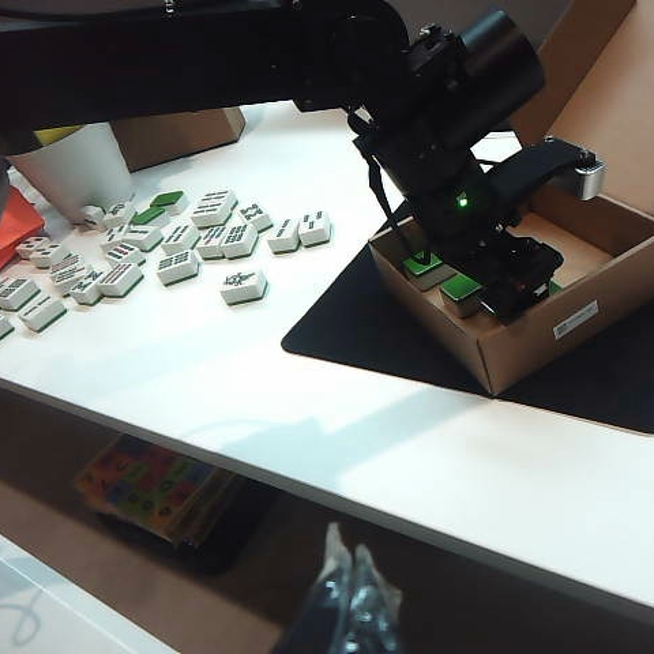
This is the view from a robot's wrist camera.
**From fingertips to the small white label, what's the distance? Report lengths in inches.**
roughly 16.4 inches

